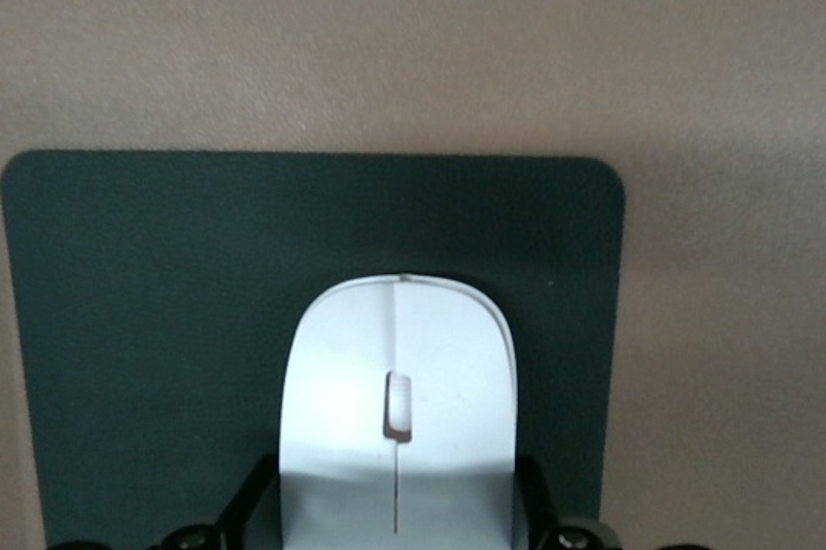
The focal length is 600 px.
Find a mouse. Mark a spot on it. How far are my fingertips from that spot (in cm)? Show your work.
Where the fingertips would meet: pixel (398, 505), depth ≈ 16.4 cm
Mouse: pixel (397, 449), depth ≈ 13.8 cm
Ahead = object depth − fingertip depth = 13.8 − 16.4 = -2.6 cm
Right of the fingertips ≈ 0.2 cm
Down from the fingertips ≈ -2.3 cm
Straight-line distance = √(ahead² + right² + down²) = √((-2.6)² + 0.2² + (-2.3)²) = 3.5 cm
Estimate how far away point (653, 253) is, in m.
0.156
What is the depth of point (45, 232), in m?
0.156
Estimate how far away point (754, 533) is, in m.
0.172
